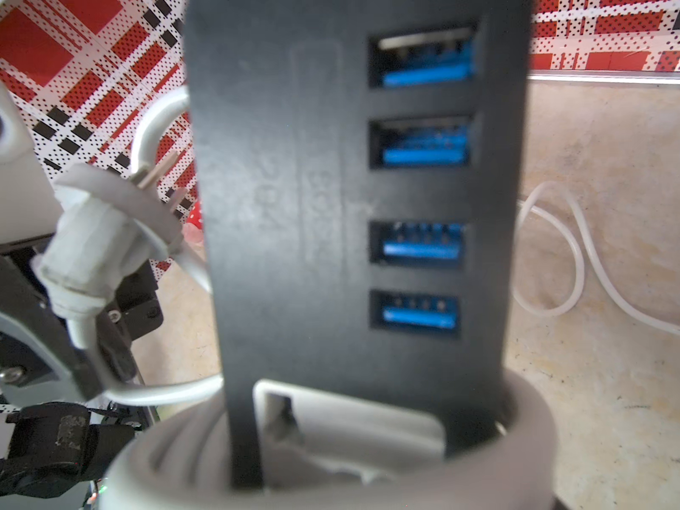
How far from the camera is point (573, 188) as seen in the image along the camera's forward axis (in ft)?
1.023

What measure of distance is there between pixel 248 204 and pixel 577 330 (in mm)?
327

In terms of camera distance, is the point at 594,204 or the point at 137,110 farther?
the point at 137,110

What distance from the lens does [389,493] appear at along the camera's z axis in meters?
0.040

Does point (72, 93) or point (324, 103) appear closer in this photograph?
point (324, 103)

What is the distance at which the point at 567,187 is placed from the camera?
0.315 metres

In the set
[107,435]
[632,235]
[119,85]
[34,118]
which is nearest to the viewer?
[632,235]

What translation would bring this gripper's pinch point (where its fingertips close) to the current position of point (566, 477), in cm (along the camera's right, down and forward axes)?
(17.7, 12.1, 12.6)

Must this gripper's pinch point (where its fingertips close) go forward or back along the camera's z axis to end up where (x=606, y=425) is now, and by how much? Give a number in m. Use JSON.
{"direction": "forward", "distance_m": 0.126}

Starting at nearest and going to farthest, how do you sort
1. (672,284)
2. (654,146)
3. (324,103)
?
1. (324,103)
2. (672,284)
3. (654,146)

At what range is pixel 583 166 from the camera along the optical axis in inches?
12.46

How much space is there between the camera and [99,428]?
421 mm

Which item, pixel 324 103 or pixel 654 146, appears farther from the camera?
pixel 654 146

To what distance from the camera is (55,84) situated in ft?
1.666

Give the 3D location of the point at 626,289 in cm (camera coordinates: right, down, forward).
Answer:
(27.4, 3.0, 25.0)

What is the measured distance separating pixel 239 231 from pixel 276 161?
1.4 centimetres

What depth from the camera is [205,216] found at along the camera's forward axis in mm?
58

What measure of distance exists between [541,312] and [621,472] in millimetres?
123

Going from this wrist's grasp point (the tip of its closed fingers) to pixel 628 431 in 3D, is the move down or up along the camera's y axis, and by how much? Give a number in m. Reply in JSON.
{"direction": "down", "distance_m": 0.084}

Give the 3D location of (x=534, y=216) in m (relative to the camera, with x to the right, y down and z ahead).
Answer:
(0.232, -0.043, 0.321)

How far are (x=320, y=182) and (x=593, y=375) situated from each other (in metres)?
0.317

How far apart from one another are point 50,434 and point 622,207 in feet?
2.250

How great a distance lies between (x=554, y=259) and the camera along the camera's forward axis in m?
0.291

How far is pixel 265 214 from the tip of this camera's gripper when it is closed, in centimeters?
7.3

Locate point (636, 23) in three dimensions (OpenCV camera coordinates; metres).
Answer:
(0.378, -0.276, 0.327)

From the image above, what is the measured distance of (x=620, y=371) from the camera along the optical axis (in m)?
0.230

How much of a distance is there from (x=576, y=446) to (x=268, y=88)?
32.7 cm
